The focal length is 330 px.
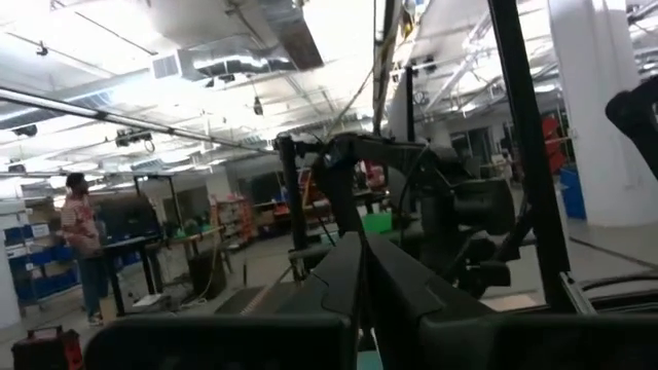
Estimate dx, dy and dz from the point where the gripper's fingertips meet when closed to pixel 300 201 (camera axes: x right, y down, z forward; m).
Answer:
(-0.117, 0.027, 1.032)

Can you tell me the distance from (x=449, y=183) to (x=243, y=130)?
194.80 inches

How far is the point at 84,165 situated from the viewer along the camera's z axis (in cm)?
460.2

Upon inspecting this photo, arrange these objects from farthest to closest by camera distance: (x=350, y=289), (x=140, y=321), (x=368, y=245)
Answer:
1. (x=368, y=245)
2. (x=350, y=289)
3. (x=140, y=321)

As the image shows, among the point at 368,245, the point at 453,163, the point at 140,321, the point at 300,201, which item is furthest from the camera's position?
the point at 300,201

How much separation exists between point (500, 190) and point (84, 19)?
12.198 ft

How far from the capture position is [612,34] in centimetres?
338.1

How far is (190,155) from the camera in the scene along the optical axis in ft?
16.070

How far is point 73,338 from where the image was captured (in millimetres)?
2681

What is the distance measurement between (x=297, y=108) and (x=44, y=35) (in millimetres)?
3086

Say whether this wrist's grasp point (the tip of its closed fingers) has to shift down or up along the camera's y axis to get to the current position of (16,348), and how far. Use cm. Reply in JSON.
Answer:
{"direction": "down", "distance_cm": 122.6}

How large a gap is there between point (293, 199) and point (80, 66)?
3.700 metres

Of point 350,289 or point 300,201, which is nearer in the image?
point 350,289

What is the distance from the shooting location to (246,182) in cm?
507.0

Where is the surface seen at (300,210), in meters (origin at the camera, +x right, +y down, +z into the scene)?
(-0.107, 0.075, 1.144)

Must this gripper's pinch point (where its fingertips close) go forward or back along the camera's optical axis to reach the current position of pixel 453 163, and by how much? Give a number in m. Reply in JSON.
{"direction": "forward", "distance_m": 0.402}

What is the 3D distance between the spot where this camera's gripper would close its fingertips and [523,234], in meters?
0.611

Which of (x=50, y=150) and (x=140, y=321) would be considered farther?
(x=50, y=150)

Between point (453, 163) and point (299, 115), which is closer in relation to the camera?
point (453, 163)

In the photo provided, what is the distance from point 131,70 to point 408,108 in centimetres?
394.0

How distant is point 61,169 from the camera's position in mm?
4532

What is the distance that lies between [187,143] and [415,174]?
16.286 feet

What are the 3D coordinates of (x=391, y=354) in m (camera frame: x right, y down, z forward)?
(0.013, 0.037, 0.074)

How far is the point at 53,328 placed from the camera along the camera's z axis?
2.766 metres

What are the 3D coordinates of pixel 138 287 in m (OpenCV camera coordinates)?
(-2.377, 1.215, 4.058)

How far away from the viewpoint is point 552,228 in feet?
1.829

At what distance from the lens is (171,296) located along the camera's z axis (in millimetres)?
3917
